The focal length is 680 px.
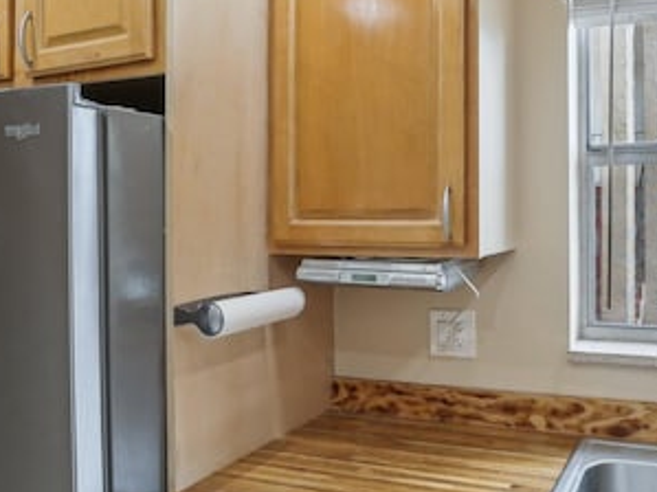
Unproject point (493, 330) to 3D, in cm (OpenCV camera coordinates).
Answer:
(44, 22, 177)

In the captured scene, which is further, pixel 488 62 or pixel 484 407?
pixel 484 407

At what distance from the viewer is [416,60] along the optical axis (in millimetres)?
1462

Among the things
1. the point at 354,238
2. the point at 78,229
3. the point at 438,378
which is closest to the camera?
the point at 78,229

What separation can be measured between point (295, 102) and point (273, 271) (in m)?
0.42

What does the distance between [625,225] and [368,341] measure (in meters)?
0.79

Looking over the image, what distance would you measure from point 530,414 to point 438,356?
292 millimetres

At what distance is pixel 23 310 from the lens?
1.38 m

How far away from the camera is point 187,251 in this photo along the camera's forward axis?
1489mm

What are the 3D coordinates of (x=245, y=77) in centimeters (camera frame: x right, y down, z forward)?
(-18, -39, 161)

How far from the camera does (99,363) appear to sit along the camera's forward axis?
1.38 meters

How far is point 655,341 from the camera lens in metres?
1.65

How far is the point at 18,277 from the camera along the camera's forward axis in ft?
4.55

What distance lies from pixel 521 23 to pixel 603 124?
344mm

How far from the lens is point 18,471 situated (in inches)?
55.3

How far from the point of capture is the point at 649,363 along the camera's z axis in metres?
1.54

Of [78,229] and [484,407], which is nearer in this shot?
[78,229]

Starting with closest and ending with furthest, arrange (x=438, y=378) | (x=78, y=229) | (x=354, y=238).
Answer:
(x=78, y=229), (x=354, y=238), (x=438, y=378)

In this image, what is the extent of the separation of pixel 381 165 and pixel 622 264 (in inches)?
28.2

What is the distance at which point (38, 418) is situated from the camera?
137 centimetres

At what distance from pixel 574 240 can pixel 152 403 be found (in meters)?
1.05

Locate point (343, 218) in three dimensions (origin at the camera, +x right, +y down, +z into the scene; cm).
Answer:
(4, -7, 158)

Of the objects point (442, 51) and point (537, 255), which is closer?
point (442, 51)
